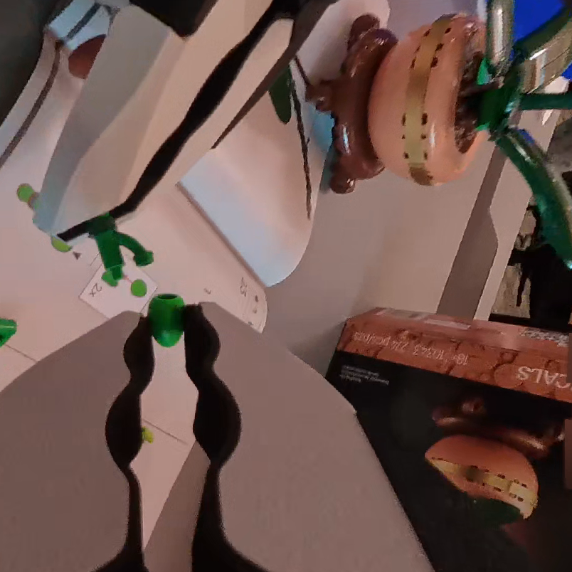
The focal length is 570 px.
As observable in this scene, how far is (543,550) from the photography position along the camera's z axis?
1.035 ft

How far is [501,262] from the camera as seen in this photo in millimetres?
770

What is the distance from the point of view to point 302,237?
325 millimetres

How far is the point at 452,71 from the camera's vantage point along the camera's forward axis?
1.003ft

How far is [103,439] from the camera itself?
8.2 centimetres

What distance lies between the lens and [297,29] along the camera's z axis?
0.189 m

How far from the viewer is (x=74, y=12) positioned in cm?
19.6

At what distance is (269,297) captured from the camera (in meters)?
0.336

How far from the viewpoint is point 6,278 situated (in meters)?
0.185
